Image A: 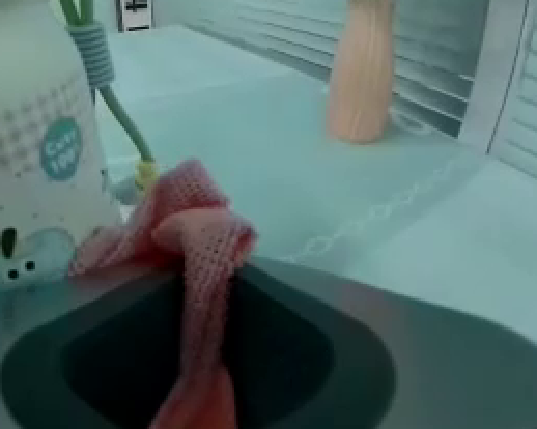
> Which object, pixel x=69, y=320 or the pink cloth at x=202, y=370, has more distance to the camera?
the pink cloth at x=202, y=370
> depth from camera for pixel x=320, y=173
251 millimeters
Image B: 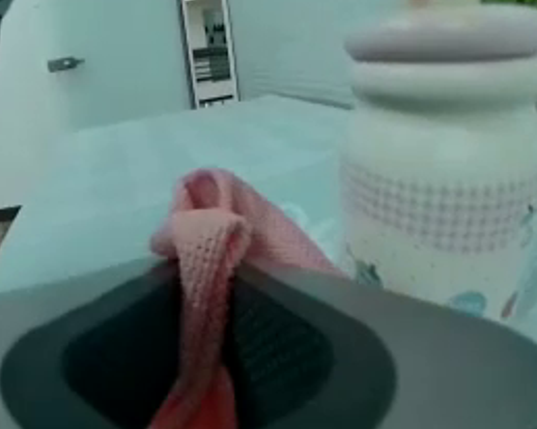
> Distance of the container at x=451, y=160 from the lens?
83 millimeters
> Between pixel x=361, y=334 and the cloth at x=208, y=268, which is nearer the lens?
pixel x=361, y=334
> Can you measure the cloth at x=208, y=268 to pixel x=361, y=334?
52 millimeters
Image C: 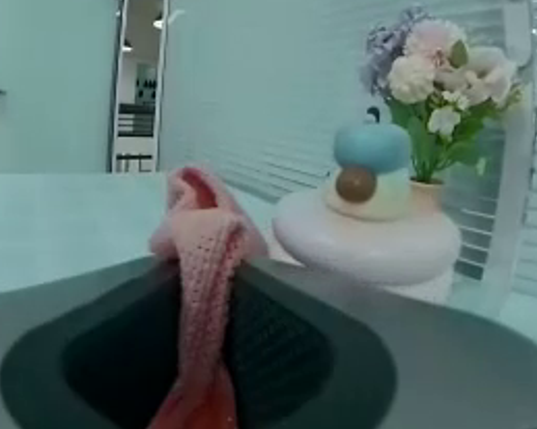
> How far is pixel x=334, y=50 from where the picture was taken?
519 millimeters
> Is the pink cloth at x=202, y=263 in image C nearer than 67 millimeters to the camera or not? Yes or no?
no
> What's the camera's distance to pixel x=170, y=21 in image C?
985 millimeters
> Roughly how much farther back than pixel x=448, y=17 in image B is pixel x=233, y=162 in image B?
378 millimeters
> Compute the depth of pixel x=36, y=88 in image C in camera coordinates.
1455 millimeters
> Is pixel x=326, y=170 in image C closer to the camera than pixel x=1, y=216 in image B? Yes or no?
yes
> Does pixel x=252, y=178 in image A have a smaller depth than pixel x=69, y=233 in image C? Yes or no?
yes
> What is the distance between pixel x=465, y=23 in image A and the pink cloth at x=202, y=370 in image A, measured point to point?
355 millimeters
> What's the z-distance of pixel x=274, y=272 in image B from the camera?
105 millimeters
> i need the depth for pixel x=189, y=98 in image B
2003 millimeters
